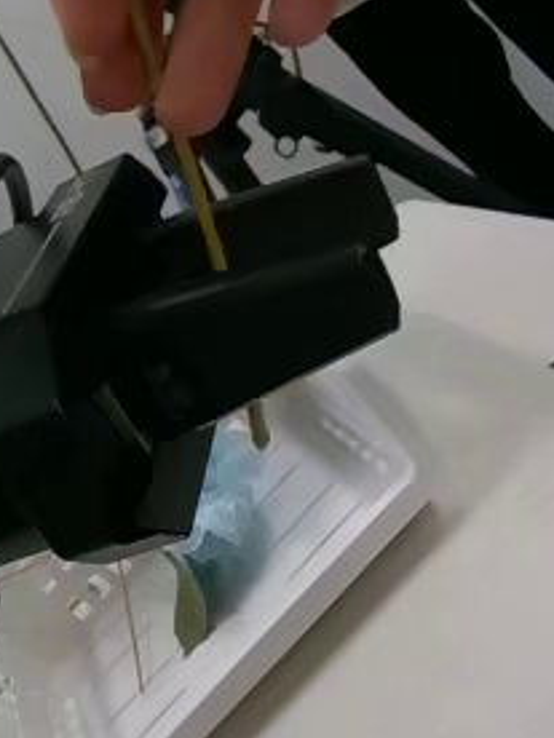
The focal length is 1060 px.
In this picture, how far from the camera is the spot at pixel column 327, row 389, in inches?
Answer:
28.1 in
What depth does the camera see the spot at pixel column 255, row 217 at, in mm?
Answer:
267 mm
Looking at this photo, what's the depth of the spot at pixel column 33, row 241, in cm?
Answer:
25.0 cm
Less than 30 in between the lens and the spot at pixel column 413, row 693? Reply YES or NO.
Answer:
YES
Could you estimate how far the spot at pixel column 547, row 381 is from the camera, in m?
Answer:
0.686 m
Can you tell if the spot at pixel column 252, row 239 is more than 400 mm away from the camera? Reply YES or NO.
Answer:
NO
